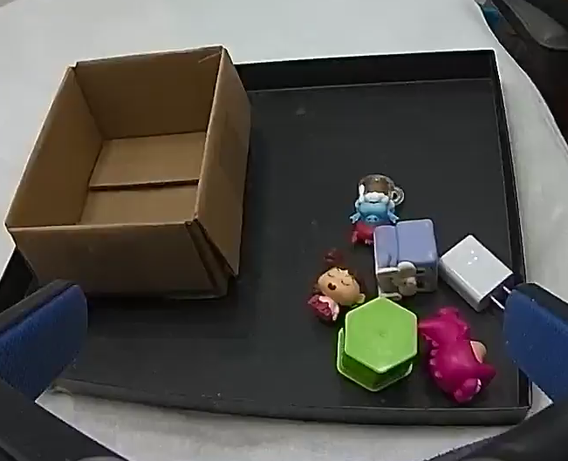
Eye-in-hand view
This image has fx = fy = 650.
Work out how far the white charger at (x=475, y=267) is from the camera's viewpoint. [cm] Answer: 45.5 centimeters
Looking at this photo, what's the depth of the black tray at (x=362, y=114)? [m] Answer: 0.596 meters
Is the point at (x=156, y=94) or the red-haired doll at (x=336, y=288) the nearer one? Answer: the red-haired doll at (x=336, y=288)
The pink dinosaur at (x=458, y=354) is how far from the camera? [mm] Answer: 405 millimeters
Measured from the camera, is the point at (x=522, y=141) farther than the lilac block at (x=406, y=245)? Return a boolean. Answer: true
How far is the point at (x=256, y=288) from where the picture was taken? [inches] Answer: 19.8 inches
